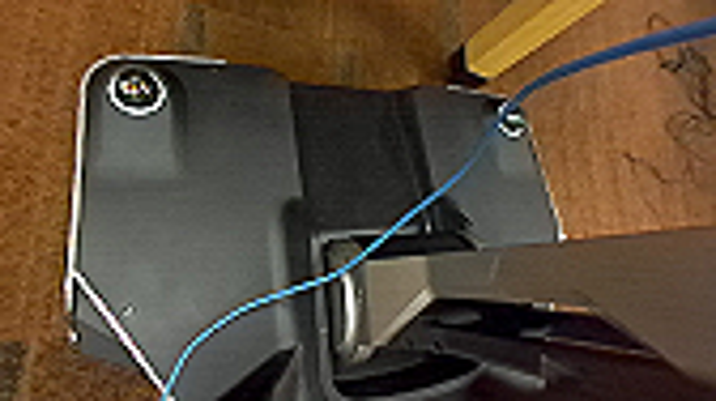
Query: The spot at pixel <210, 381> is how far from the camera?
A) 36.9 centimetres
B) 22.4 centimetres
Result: A) 36.9 centimetres
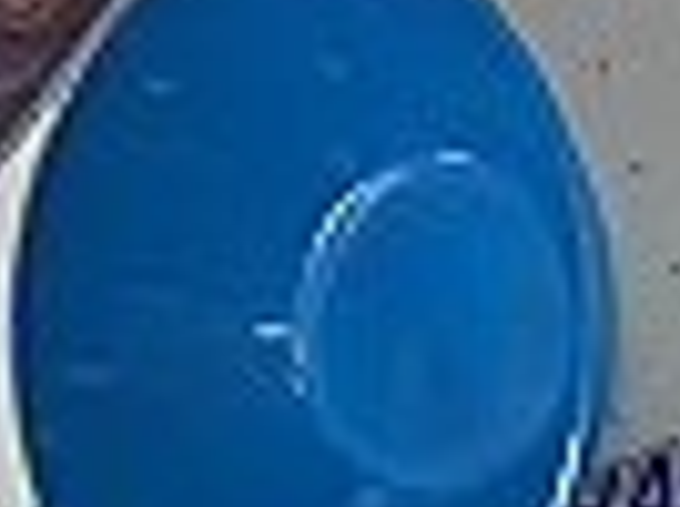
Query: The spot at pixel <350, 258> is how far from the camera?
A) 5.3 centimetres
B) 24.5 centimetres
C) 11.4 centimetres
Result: B) 24.5 centimetres
